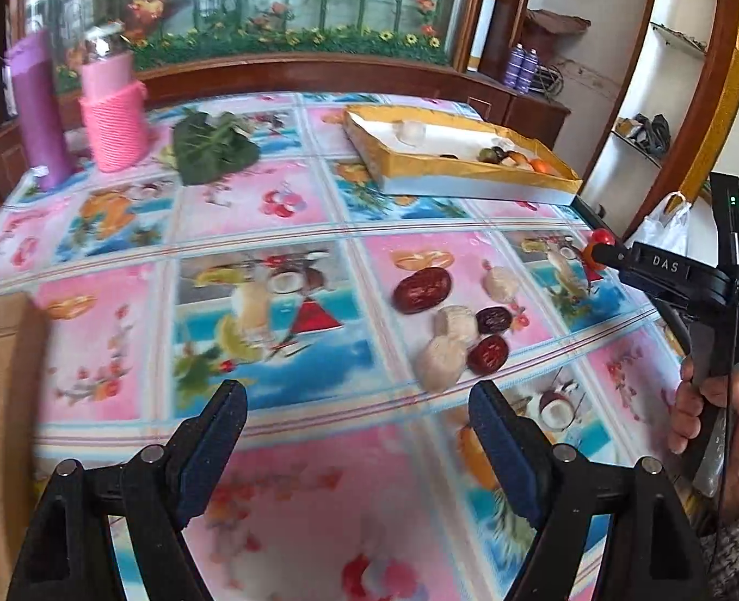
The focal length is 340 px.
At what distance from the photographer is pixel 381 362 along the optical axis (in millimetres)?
202

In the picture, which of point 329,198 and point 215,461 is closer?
point 215,461

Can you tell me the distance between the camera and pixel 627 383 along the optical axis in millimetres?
216

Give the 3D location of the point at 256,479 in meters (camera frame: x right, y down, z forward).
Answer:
(-0.056, 0.091, 0.144)

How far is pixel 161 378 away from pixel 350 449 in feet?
0.39

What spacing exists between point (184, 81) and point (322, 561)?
4.299 feet

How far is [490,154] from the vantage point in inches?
16.37

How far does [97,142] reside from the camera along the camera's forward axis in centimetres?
26.6

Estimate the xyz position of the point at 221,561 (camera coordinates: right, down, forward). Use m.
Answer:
(-0.069, 0.125, 0.111)

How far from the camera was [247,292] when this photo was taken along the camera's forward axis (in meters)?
0.22

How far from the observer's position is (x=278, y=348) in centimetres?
19.6

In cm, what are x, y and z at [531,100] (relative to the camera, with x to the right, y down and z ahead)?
(73.5, -88.4, 117.0)

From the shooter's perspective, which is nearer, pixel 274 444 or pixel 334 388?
pixel 274 444

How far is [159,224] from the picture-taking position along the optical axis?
25.2cm

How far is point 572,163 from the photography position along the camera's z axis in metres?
1.35

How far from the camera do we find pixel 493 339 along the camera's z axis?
20.5cm

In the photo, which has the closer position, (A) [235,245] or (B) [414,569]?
(B) [414,569]

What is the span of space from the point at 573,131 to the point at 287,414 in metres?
1.77

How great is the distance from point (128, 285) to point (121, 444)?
12.3cm

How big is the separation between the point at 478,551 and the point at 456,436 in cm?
7.0

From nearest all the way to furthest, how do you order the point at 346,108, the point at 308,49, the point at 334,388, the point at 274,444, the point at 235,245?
the point at 274,444 → the point at 334,388 → the point at 235,245 → the point at 346,108 → the point at 308,49

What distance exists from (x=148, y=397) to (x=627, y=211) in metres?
1.57

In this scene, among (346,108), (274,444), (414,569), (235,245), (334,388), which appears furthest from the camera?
(346,108)
